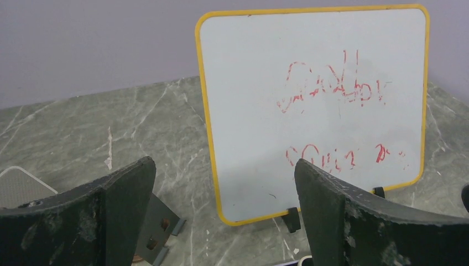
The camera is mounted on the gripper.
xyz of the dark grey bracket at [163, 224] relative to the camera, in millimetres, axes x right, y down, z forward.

(-99, 125, 333)

